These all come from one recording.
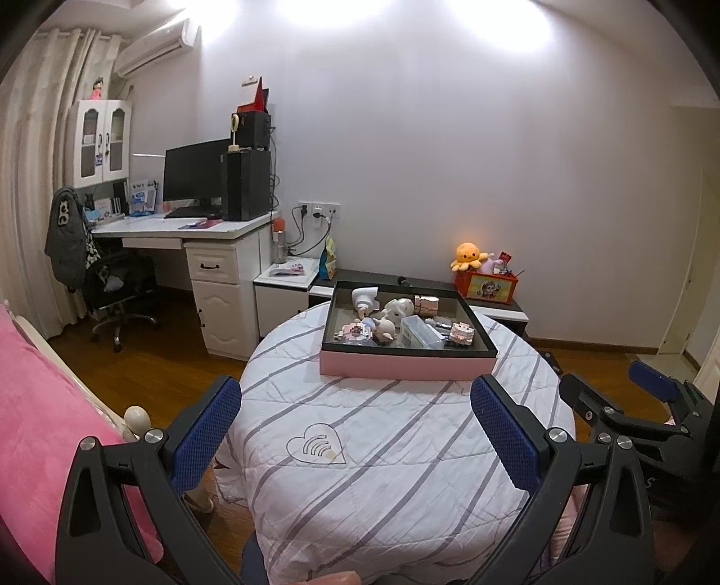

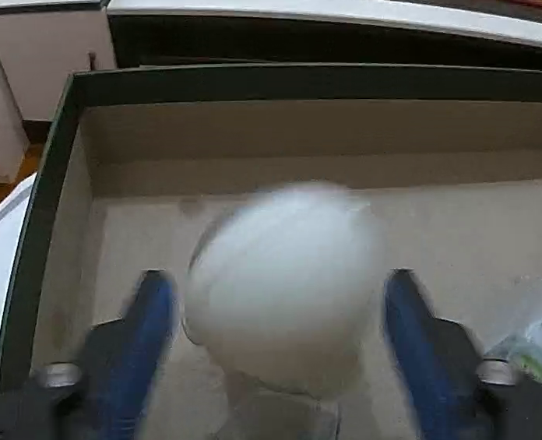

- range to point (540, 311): 0.13 metres
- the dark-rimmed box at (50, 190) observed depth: 0.16 metres
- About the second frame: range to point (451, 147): 0.23 metres
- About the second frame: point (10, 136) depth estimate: 1.06 metres
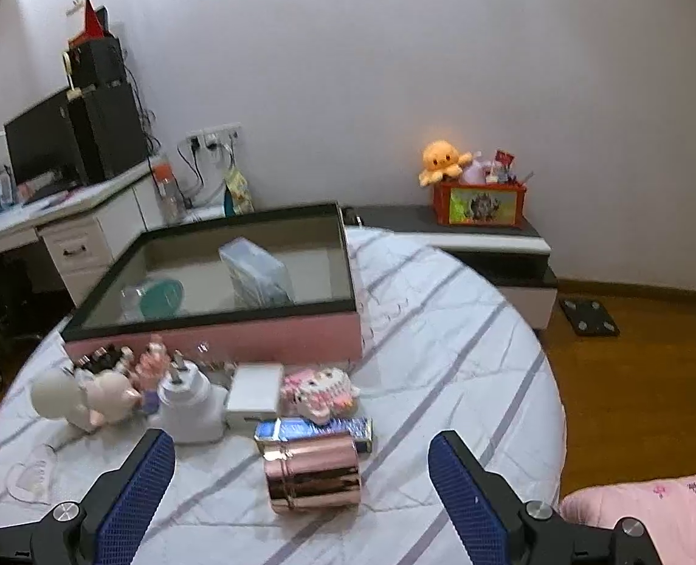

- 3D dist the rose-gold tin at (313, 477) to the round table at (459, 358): 0.17 metres
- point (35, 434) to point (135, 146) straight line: 1.37 metres
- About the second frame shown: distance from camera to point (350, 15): 0.86 metres
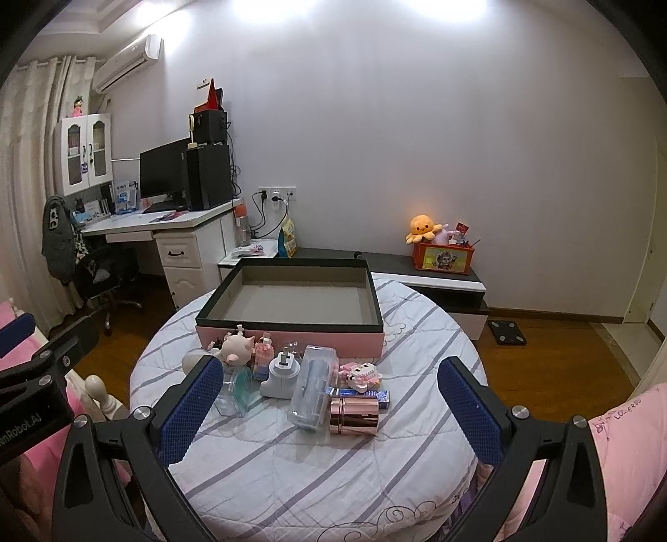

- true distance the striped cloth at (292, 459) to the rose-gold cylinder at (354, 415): 0.08 metres
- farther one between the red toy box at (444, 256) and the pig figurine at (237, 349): the red toy box
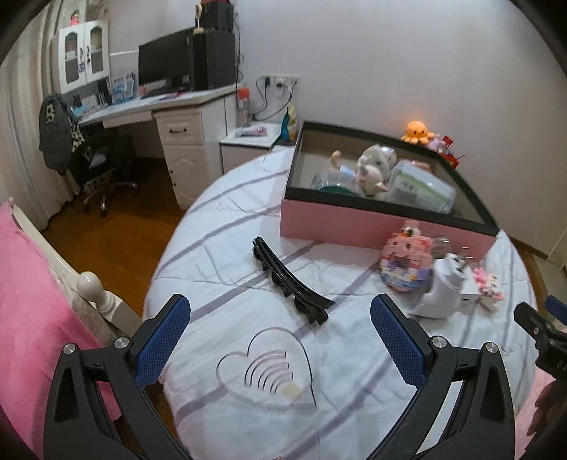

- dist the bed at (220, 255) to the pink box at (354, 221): 0.13 metres
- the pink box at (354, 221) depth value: 0.20 metres
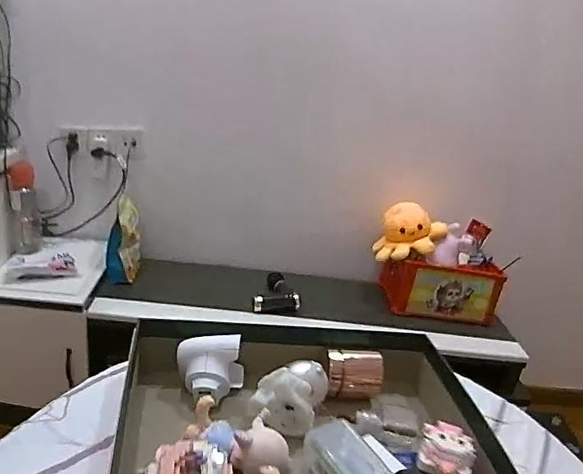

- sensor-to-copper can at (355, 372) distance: 0.44 metres
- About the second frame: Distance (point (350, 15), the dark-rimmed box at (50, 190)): 0.83 metres
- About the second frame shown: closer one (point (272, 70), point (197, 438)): point (197, 438)
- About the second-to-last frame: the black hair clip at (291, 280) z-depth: 0.17 metres
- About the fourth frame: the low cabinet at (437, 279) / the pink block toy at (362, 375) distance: 1.11 metres
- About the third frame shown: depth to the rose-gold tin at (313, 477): 0.18 metres
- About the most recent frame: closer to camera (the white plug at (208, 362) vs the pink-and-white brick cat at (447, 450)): the pink-and-white brick cat
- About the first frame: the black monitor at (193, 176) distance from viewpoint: 1.38 metres
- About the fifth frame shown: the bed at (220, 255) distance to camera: 0.20 metres
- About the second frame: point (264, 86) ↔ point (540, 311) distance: 0.14 metres
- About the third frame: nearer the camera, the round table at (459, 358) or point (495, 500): point (495, 500)
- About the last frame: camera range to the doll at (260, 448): 0.32 metres
